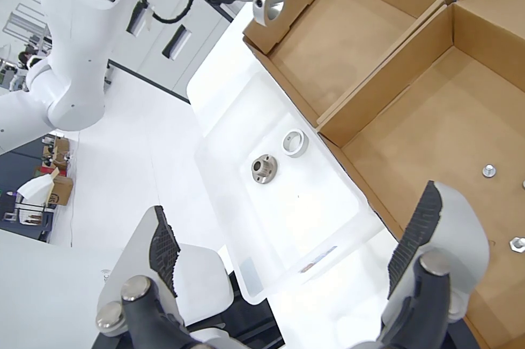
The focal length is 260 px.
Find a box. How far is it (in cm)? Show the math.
Pixel: (63, 186)
Endpoints: (57, 204), (65, 176)
Size in pixels = sqrt((65 - 57)^2 + (204 - 176)^2) = 29 px
Real size: about 42.6 cm
Distance from the camera = focal length * real size / size in pixels = 260 * 42.6 / 29 = 381.9 cm
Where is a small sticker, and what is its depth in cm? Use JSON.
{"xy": [332, 249], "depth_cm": 32.3}
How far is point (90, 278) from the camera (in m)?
0.383
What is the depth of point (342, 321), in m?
0.342
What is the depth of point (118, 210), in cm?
264.0
